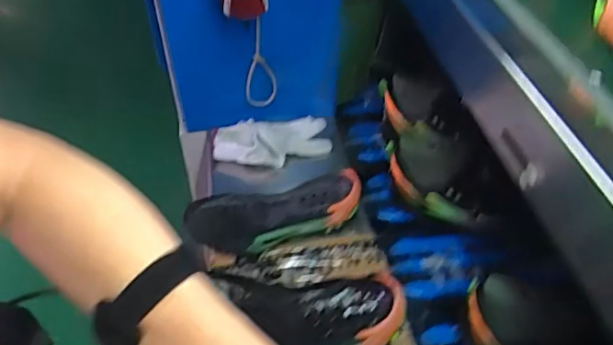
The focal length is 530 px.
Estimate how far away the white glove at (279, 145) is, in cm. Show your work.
Endpoints: (213, 149), (332, 142)
Actual size ~ 20.7 cm
Size in pixels = sqrt((332 - 213)**2 + (149 - 142)**2) = 119 px
Distance = focal length * actual size / size in pixels = 530 * 20.7 / 119 = 92.2 cm
